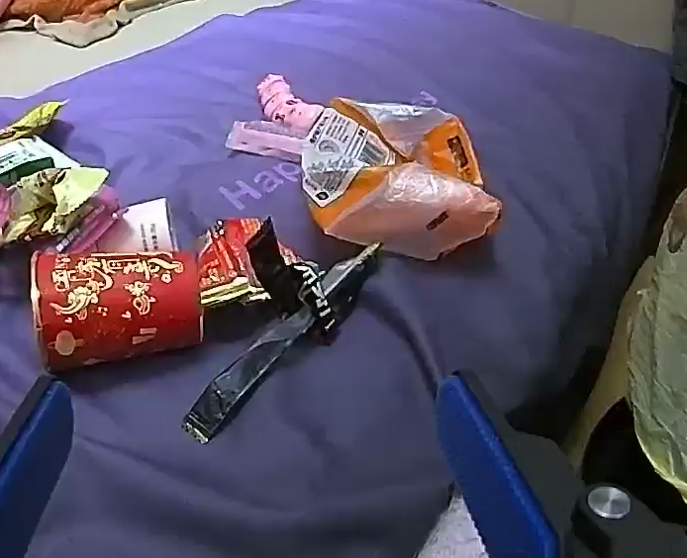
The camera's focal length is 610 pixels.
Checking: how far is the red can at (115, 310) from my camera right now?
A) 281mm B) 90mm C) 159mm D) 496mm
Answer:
A) 281mm
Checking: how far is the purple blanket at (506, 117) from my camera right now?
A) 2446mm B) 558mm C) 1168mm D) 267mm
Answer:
B) 558mm
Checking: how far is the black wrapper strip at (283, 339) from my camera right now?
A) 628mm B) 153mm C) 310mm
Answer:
C) 310mm
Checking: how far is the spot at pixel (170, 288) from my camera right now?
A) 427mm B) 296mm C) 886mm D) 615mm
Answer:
B) 296mm
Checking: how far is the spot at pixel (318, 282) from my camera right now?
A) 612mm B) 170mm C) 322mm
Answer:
C) 322mm
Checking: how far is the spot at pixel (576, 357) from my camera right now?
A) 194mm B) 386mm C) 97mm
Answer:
B) 386mm
